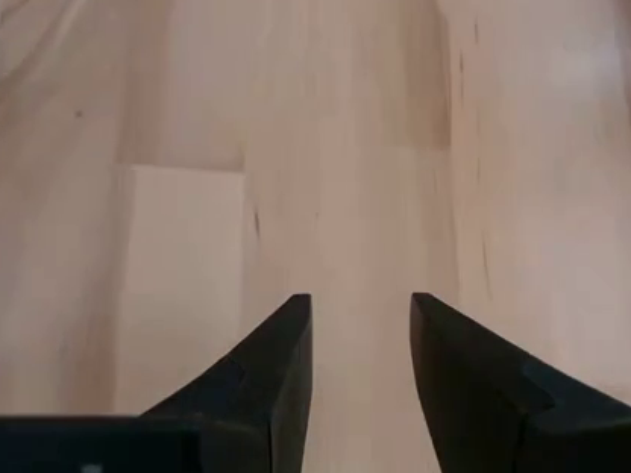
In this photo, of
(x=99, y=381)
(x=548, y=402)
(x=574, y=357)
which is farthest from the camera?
(x=574, y=357)

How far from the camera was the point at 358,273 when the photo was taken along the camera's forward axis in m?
0.196

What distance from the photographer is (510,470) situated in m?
0.063

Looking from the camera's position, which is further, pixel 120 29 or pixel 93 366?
pixel 120 29

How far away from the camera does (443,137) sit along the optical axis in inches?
8.69

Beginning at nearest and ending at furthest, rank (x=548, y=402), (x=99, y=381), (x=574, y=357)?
1. (x=548, y=402)
2. (x=99, y=381)
3. (x=574, y=357)

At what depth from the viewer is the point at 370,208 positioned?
0.667ft

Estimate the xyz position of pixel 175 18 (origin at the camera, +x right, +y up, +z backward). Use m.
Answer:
(-0.057, 0.089, -0.198)

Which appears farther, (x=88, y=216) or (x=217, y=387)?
(x=88, y=216)

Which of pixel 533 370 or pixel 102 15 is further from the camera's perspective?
pixel 102 15

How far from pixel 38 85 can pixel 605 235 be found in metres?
0.255

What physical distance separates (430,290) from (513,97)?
108 mm

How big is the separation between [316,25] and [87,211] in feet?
0.408

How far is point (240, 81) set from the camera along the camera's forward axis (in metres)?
0.199

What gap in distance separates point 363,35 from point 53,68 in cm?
12.9

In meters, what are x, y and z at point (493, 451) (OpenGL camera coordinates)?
(0.025, -0.030, -0.068)

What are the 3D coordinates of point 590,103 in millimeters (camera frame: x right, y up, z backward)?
(143, 69, -251)

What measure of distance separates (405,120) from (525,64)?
3.12 inches

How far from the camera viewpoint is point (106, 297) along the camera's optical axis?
16.9cm

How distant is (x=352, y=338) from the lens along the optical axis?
190 mm

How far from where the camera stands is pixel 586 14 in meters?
0.265

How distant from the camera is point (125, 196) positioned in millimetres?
178

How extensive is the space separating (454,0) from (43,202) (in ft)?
0.678
